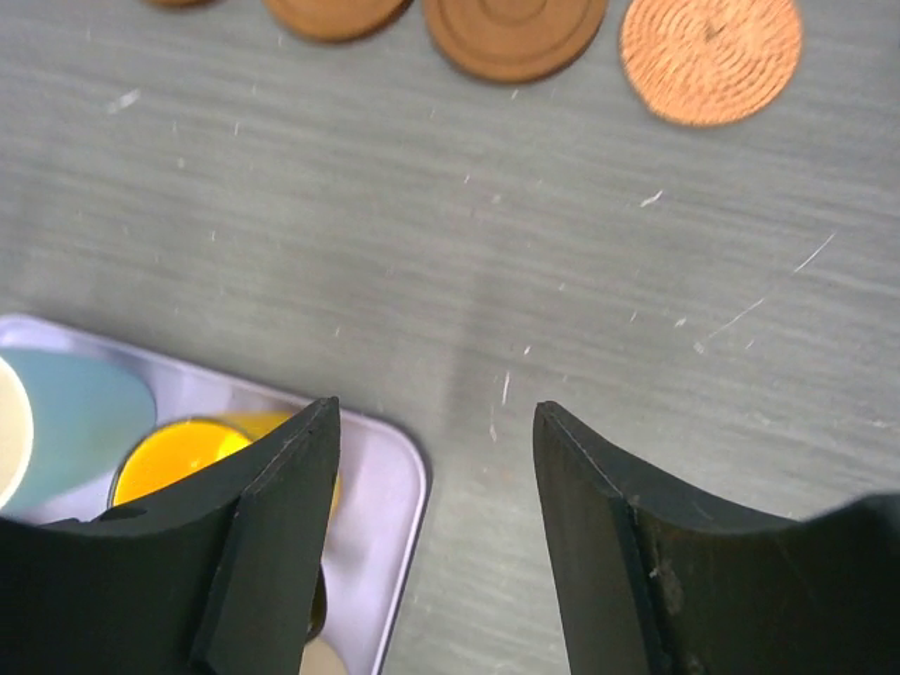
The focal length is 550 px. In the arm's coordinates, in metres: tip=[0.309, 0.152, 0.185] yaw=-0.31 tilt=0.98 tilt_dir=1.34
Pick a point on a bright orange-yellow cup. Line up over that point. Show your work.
Bright orange-yellow cup: at (191, 443)
Going straight down, the gripper lands at: (475, 406)
Offset right in the image: about -0.123 m
Offset up in the image: about -0.016 m
Image right, in the arm's axes = (cos(yaw), sin(yaw)) = (cos(-0.31), sin(-0.31)) = (0.952, -0.305)
Image up, in the arm's axes = (-sin(yaw), cos(yaw)) = (0.305, 0.952)
Move = offset right * image right + offset up * image up = -0.123 * (0.952, -0.305) + (-0.016) * (0.305, 0.952) = (-0.122, 0.022) m
New position = tip + move = (0.309, 0.152) + (-0.122, 0.022) = (0.187, 0.174) m
Distance to move = sqrt((-0.122)^2 + 0.022^2) = 0.124 m
Lined up before moving (within 0.02 m)? 0.124 >= 0.02, so no
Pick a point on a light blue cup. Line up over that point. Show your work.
Light blue cup: at (92, 408)
Going straight down, the gripper lands at: (475, 406)
Offset right in the image: about -0.193 m
Offset up in the image: about -0.002 m
Image right, in the arm's axes = (cos(yaw), sin(yaw)) = (cos(-0.31), sin(-0.31)) = (0.952, -0.305)
Image up, in the arm's axes = (-sin(yaw), cos(yaw)) = (0.305, 0.952)
Move = offset right * image right + offset up * image up = -0.193 * (0.952, -0.305) + (-0.002) * (0.305, 0.952) = (-0.184, 0.057) m
New position = tip + move = (0.309, 0.152) + (-0.184, 0.057) = (0.125, 0.209) m
Distance to move = sqrt((-0.184)^2 + 0.057^2) = 0.193 m
Lined up before moving (within 0.02 m)? 0.193 >= 0.02, so no
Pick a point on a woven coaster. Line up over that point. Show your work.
Woven coaster: at (708, 62)
Going straight down, the gripper lands at: (475, 406)
Offset right in the image: about 0.134 m
Offset up in the image: about 0.193 m
Image right, in the arm's axes = (cos(yaw), sin(yaw)) = (cos(-0.31), sin(-0.31)) = (0.952, -0.305)
Image up, in the arm's axes = (-sin(yaw), cos(yaw)) = (0.305, 0.952)
Move = offset right * image right + offset up * image up = 0.134 * (0.952, -0.305) + 0.193 * (0.305, 0.952) = (0.186, 0.143) m
New position = tip + move = (0.309, 0.152) + (0.186, 0.143) = (0.495, 0.295) m
Distance to move = sqrt(0.186^2 + 0.143^2) = 0.235 m
Lined up before moving (within 0.02 m)? 0.235 >= 0.02, so no
